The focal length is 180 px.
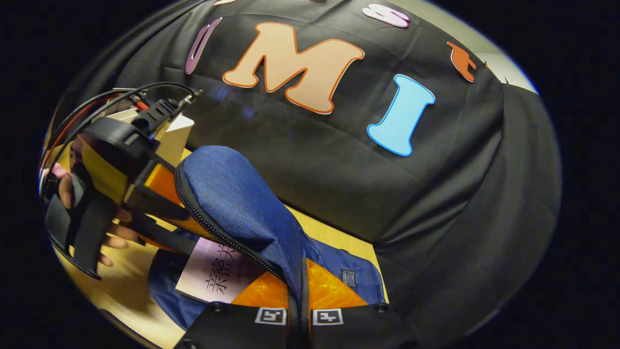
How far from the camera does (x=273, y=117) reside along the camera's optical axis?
50.7 centimetres

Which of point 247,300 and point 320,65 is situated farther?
point 320,65

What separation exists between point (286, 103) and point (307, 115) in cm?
7.7

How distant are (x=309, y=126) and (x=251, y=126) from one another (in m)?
0.187

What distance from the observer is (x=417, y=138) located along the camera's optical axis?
46.9cm

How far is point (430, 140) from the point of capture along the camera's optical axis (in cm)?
46.3

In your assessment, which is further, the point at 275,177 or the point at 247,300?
the point at 275,177

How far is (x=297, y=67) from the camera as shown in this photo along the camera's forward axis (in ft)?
1.404

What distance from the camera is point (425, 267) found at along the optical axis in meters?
0.553

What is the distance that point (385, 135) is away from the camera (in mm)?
481

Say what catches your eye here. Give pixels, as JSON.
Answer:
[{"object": "small dark label", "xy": [348, 278]}, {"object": "book", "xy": [214, 268]}, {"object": "white bookshelf", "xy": [176, 135]}]

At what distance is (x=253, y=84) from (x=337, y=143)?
0.337m

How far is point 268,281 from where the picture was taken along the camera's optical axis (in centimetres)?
9.1

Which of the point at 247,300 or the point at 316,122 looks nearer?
the point at 247,300

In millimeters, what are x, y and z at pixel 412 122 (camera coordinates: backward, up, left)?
(-458, 190, -318)

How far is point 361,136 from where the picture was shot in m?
0.492

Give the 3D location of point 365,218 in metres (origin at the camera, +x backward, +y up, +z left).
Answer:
(-0.551, -0.164, -0.189)

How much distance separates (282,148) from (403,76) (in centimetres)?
48.1
